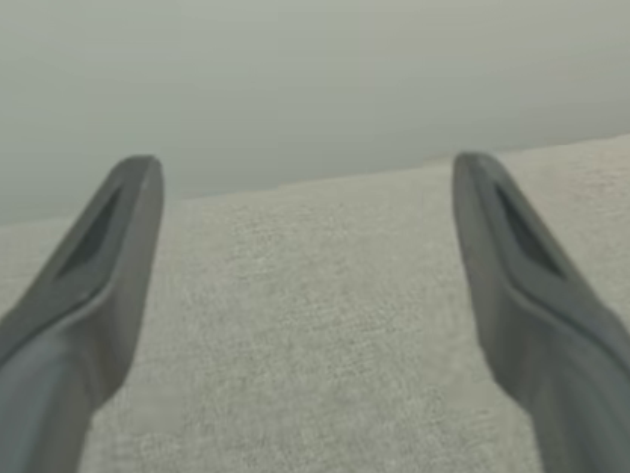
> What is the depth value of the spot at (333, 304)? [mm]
~331mm
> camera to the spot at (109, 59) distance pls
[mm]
~555mm
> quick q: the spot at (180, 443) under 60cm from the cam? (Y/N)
Y
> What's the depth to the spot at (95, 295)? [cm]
~8cm
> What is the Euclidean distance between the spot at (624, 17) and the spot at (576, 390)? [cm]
~70cm
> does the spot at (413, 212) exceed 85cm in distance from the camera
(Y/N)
N
